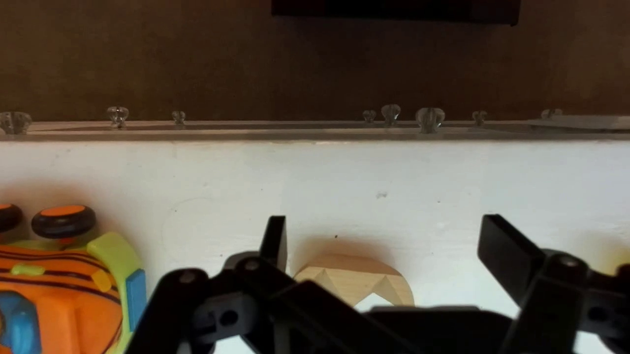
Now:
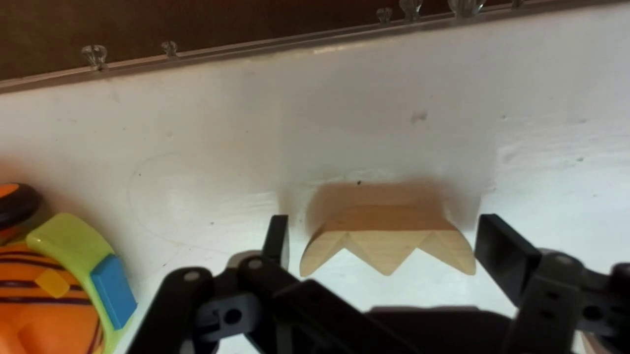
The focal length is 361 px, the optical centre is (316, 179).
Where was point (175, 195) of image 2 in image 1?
[198, 230]
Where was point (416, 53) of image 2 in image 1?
[381, 153]
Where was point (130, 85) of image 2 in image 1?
[186, 147]
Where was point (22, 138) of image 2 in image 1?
[97, 173]
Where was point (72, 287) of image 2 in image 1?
[112, 287]
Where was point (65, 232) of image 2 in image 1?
[113, 245]
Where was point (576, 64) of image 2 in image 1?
[483, 174]
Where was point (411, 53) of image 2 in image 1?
[379, 152]
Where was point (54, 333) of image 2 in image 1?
[94, 319]
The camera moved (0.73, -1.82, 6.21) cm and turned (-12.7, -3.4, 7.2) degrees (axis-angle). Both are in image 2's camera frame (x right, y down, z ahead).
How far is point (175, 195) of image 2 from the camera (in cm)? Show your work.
In image 1: (198, 230)
Lens distortion: small
Corrected for the turn = (198, 230) rotated by (12.7, 3.4, -7.2) degrees = (225, 162)
Parallax in x = 225 - 175 = 50 px
Pixels from centre = 225 - 316 = -91 px
Depth = (focal length × move right - pixels from centre × move ahead) / parallax = (361 × 0.73 - (-91) × 6.21) / 50 = (263.53 - (-565.11)) / 50 = 828.64 / 50 = 16.6 cm
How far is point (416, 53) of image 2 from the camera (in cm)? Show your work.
In image 1: (381, 153)
Lens distortion: small
Corrected for the turn = (381, 153) rotated by (12.7, 3.4, -7.2) degrees = (398, 59)
Parallax in x = 398 - 416 = -18 px
Pixels from centre = 398 - 316 = 82 px
Depth = (focal length × move right - pixels from centre × move ahead) / parallax = (361 × 0.73 - 82 × 6.21) / (-18) = (263.53 - 509.22) / (-18) = -245.69 / (-18) = 13.6 cm
